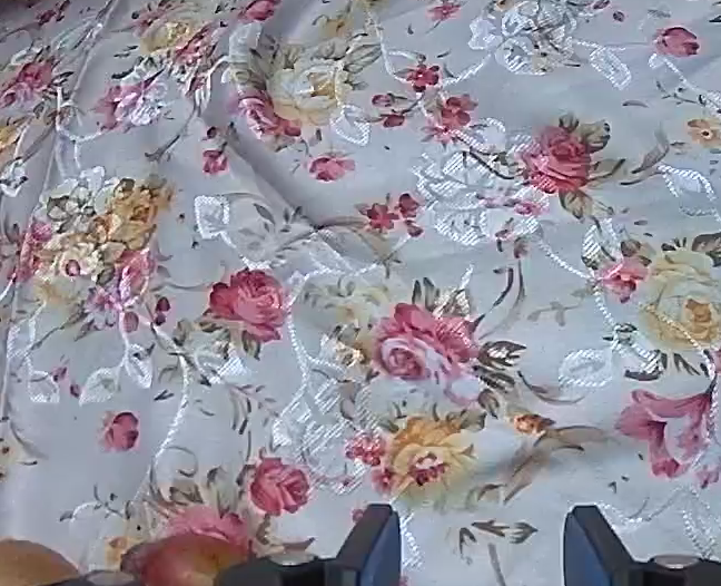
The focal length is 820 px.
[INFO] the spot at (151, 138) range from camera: 287 mm
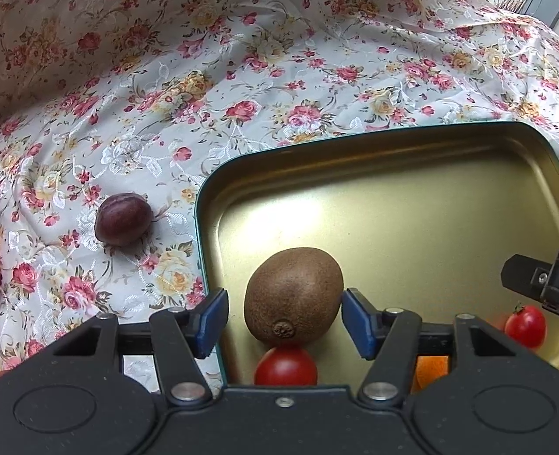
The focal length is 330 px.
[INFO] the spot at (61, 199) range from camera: 216 mm
